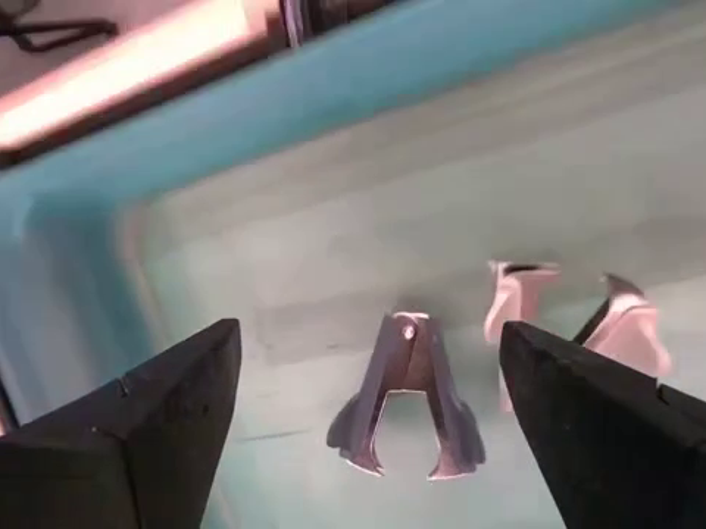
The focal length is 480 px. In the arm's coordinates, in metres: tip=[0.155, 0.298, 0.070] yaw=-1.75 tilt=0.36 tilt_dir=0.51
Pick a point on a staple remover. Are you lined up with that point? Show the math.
Staple remover: pixel (409, 365)
Where the gripper would land: (400, 311)
Offset right in the picture ≈ 0.004 m
Offset up in the picture ≈ -0.018 m
Picture right, in the arm's axes = (cos(yaw), sin(yaw)) = (cos(-1.75), sin(-1.75)) = (-0.178, -0.984)
Picture up, in the arm's axes = (-sin(yaw), cos(yaw)) = (0.984, -0.178)
Move = offset right × picture right + offset up × picture up = 0.004 × (-0.178, -0.984) + (-0.018) × (0.984, -0.178) = (-0.018, -0.001) m
Target = tip + move = (0.155, 0.298) + (-0.018, -0.001) = (0.137, 0.297) m
Distance to move = √((-0.018)² + (-0.001)²) = 0.018 m
Lined up (within 0.02 m)? 0.018 < 0.02, so yes
